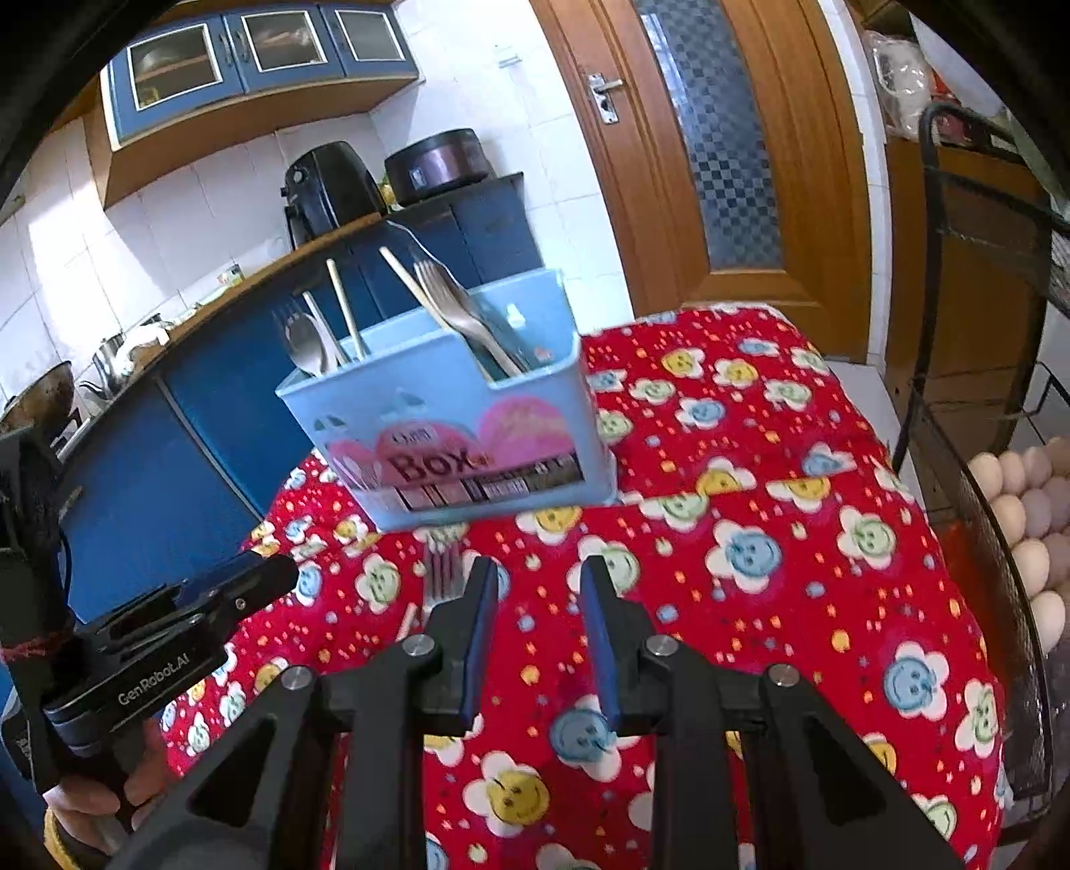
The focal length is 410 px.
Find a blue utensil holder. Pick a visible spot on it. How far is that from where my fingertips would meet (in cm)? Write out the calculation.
Where the fingertips would meet: pixel (539, 578), depth ≈ 12.9 cm
Blue utensil holder: pixel (425, 442), depth ≈ 22.6 cm
Forward = object depth − fingertip depth = 22.6 − 12.9 = 9.7 cm
Right of the fingertips ≈ -6.4 cm
Down from the fingertips ≈ -4.9 cm
Total distance = √(forward² + right² + down²) = √(9.7² + (-6.4)² + (-4.9)²) = 12.6 cm
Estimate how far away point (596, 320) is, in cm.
147.9
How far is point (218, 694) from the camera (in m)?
0.210
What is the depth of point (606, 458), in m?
0.267
